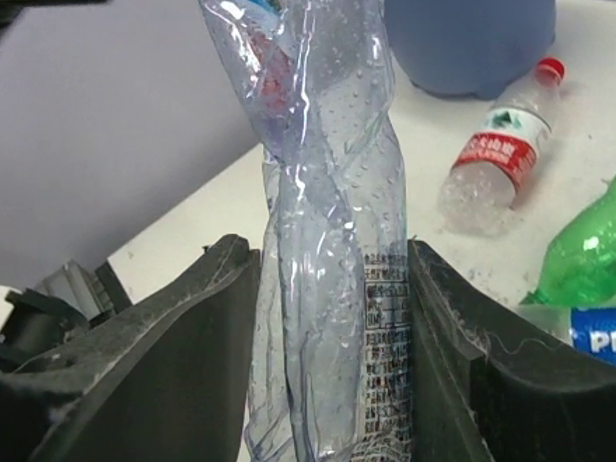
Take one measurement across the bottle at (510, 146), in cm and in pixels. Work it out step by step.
Real size ≈ 6.4 cm
Endpoints: (477, 132), (538, 159)
Size in the image = √((538 − 477)² + (159 − 132)²) = 67 px
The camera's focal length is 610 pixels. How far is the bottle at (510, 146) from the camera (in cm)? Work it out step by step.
Depth = focal length × real size / size in the image = 610 × 6.4 / 67 = 58.3 cm
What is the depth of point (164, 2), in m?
0.769
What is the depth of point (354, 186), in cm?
11.8
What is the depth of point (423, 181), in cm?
66.8
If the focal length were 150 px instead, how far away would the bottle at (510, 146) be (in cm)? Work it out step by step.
Depth = focal length × real size / size in the image = 150 × 6.4 / 67 = 14.3 cm
